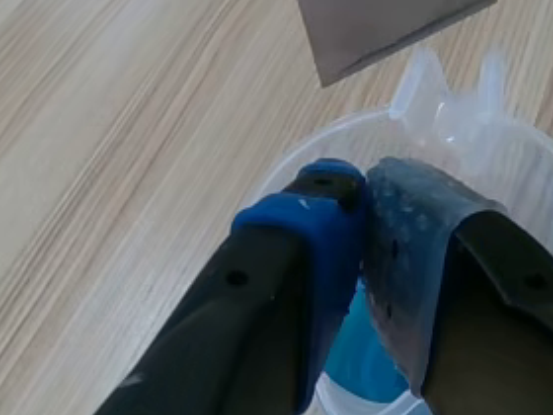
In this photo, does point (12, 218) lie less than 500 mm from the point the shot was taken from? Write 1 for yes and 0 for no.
1
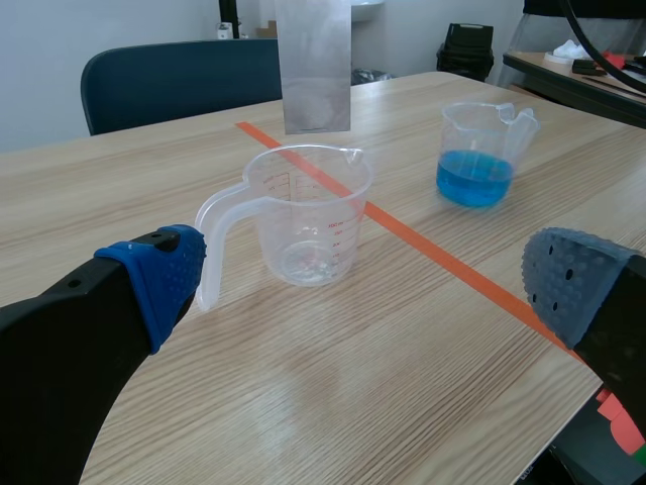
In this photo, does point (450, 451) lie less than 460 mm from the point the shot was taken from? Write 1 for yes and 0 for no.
1
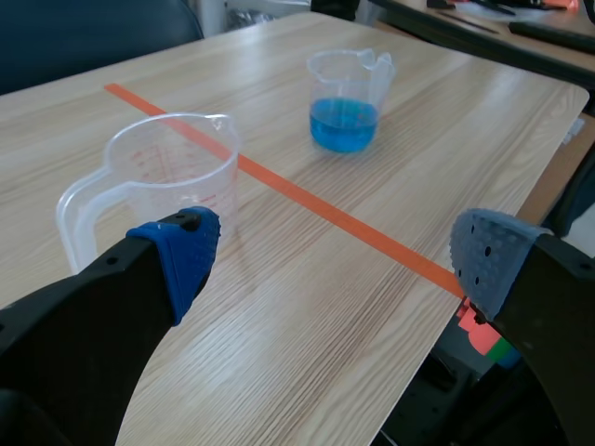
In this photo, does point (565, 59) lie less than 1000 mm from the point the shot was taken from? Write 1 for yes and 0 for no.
1
